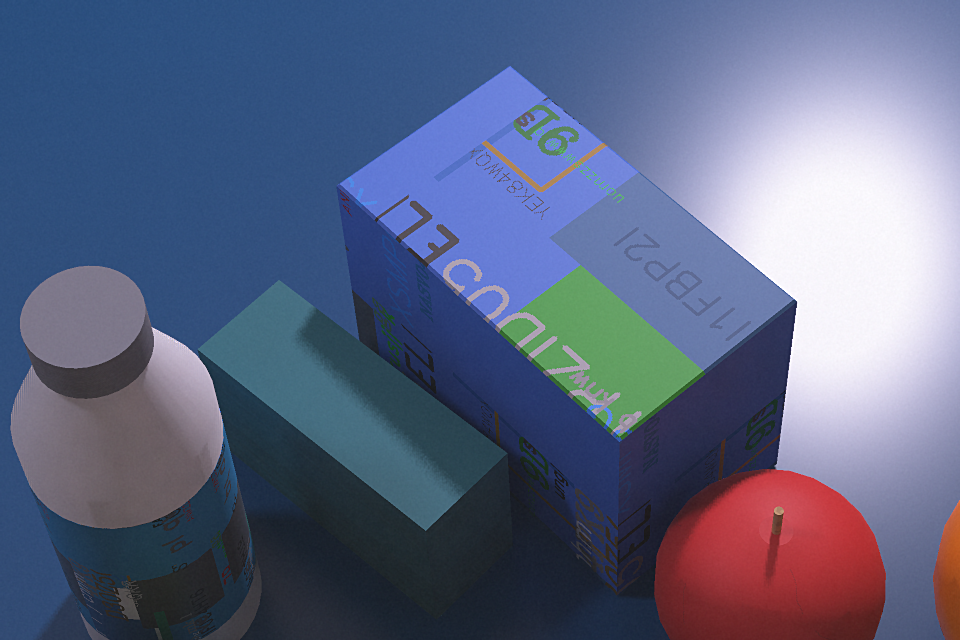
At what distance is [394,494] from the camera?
1.971 ft

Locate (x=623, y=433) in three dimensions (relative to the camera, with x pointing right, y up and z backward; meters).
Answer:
(0.037, -0.029, -0.570)

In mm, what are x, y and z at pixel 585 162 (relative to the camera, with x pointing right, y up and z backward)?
(29, 44, -622)

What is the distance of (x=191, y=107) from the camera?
0.750 metres

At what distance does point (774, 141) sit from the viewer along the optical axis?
2.400ft

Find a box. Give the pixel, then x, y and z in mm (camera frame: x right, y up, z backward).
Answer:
(568, 318), at (23, 0, -591)

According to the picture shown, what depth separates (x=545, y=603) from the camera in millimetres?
637

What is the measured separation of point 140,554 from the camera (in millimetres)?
573

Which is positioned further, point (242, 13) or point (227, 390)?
point (242, 13)

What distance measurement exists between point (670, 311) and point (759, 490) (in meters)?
0.053

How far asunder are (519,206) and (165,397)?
4.77 inches

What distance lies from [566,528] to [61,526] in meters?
0.147

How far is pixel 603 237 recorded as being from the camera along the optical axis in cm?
60.6

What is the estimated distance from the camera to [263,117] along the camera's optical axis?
0.747 meters

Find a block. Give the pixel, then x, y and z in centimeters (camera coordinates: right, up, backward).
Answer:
(361,448), at (-3.2, -3.5, -61.0)

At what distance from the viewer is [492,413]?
629mm

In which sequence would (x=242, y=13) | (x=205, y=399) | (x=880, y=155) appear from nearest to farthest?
(x=205, y=399) < (x=880, y=155) < (x=242, y=13)

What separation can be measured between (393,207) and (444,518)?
8.7 cm

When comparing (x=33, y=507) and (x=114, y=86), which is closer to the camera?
(x=33, y=507)
